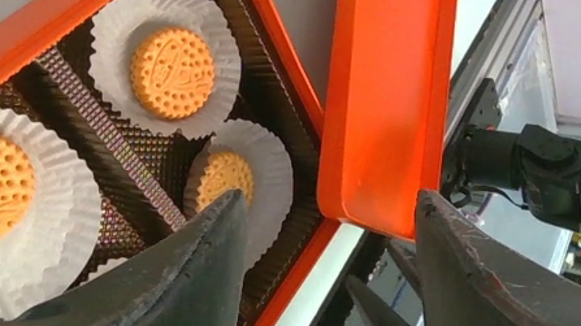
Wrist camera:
[request] how far forward along the gripper's axis is the white paper cup located at column 173, row 14 relative to the finger tips
Give it in inches.
[reply] 6.0 inches
[request] How far is the white paper cup located at column 173, row 14 laterally from where the fingertips are, in inches?
[reply] left 3.3 inches
